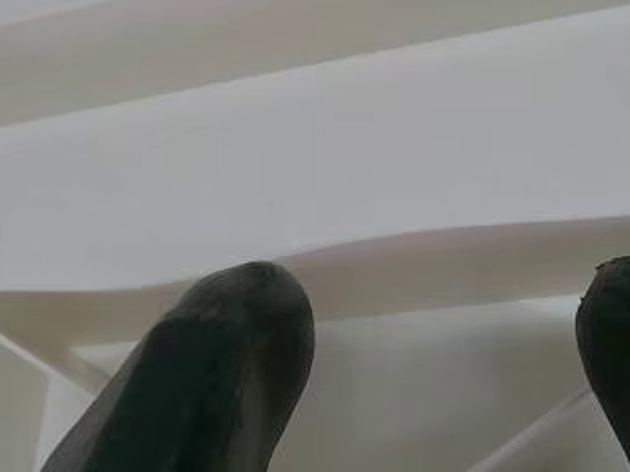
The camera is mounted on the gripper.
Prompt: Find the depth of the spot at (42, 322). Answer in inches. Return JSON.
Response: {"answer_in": 6.1}

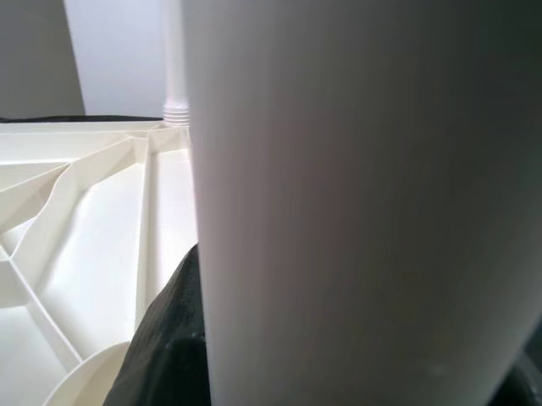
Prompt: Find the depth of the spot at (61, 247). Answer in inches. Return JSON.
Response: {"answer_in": 11.3}

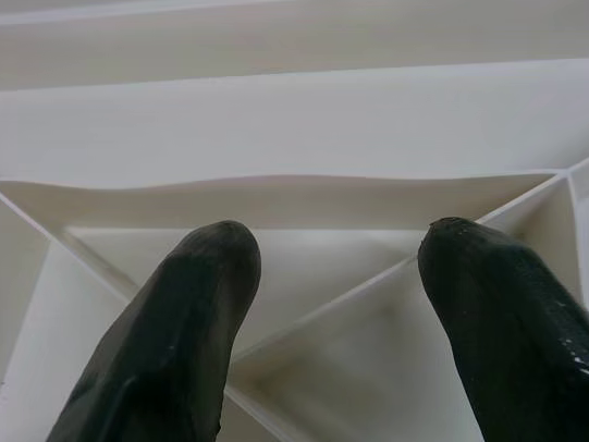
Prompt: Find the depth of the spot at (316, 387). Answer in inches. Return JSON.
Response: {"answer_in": 4.7}

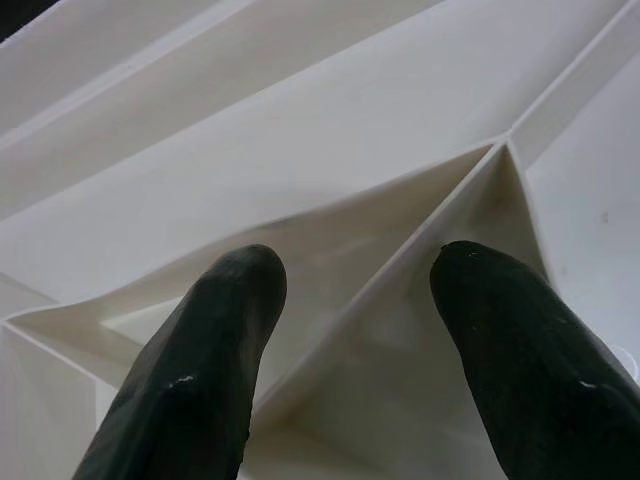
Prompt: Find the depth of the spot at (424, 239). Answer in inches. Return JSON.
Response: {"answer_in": 4.1}

